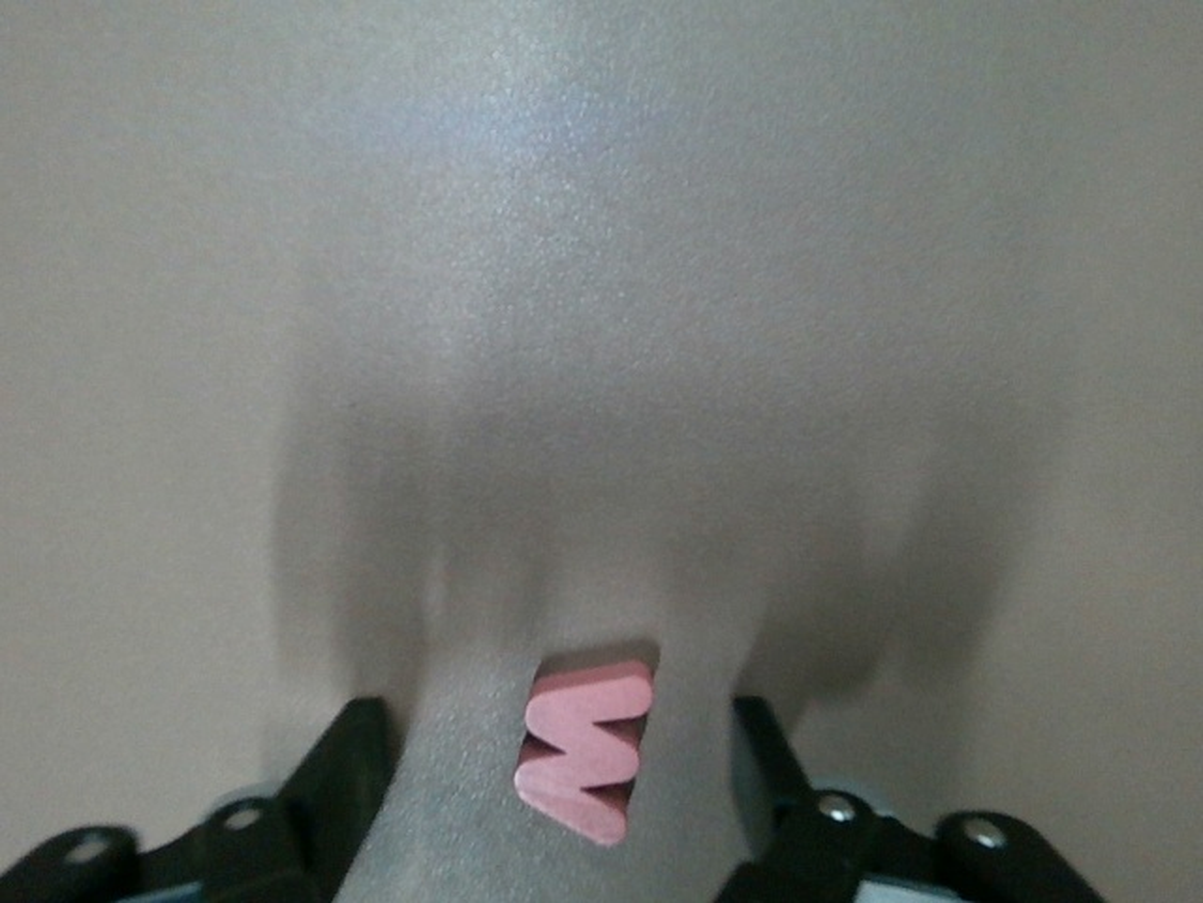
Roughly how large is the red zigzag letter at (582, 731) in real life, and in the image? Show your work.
True size ≈ 3.1 cm
Endpoints: (565, 824), (595, 669)
Size in pixels = √((595 − 565)² + (824 − 669)²) = 158 px
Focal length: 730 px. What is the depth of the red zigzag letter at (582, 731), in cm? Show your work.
Depth = focal length × true size / size in pixels = 730 × 3.1 / 158 = 14.3 cm
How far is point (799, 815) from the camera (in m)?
0.107
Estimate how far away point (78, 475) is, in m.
0.145
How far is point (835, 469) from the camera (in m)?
0.142
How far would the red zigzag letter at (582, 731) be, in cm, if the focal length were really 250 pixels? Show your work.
Depth = focal length × true size / size in pixels = 250 × 3.1 / 158 = 4.9 cm
